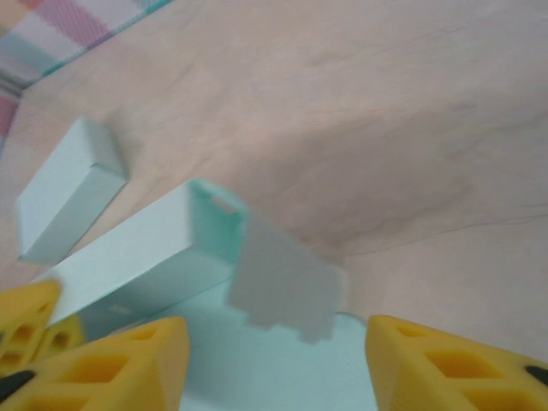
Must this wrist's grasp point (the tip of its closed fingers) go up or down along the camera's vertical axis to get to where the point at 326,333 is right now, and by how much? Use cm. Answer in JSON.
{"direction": "down", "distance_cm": 3.9}

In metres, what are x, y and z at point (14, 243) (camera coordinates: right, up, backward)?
(-0.382, -0.055, -0.499)

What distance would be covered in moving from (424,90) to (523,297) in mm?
136

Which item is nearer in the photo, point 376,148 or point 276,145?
point 376,148

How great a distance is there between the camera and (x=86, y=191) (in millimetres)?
363

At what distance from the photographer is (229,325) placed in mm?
247

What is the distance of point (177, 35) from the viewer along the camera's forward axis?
1.372 feet

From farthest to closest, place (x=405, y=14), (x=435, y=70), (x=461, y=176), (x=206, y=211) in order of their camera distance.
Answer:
1. (x=405, y=14)
2. (x=435, y=70)
3. (x=461, y=176)
4. (x=206, y=211)

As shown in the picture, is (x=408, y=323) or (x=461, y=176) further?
(x=461, y=176)

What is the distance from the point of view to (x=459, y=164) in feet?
0.638

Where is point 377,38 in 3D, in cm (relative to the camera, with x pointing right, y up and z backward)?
(8.1, 12.8, -25.3)

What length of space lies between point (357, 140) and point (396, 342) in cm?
18.3

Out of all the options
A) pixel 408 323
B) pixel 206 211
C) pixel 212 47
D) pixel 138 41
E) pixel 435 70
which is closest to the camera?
pixel 408 323

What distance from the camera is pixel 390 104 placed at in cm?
23.0

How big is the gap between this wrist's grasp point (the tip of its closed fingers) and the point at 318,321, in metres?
0.102

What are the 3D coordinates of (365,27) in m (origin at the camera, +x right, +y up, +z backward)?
(0.075, 0.140, -0.262)

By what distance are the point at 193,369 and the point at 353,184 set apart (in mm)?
181

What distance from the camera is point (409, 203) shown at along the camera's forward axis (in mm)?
204

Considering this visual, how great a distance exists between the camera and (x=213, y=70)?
354 mm

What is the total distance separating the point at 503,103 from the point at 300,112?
137mm

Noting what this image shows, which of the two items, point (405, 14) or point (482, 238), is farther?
point (405, 14)

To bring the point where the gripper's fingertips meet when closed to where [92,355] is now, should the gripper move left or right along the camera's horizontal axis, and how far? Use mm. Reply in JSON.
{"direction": "left", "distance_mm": 39}

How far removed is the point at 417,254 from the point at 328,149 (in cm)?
9.8

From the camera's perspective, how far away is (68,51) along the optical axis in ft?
2.049

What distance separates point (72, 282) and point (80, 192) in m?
0.205

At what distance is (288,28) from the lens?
0.309m

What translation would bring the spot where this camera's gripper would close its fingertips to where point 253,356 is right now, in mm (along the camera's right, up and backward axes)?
(-13, -68, -137)
